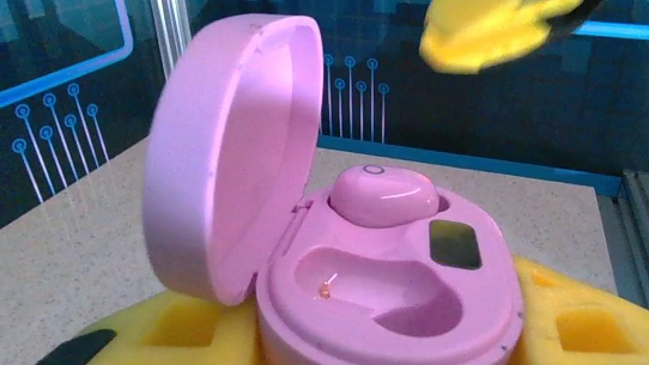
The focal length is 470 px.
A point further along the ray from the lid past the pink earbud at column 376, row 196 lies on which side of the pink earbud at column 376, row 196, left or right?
right

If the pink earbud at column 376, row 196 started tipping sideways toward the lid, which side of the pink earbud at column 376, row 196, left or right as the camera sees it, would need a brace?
left

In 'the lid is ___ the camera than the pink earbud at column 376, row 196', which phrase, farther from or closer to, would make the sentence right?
closer to

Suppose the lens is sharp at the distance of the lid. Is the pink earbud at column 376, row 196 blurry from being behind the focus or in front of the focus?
behind the focus

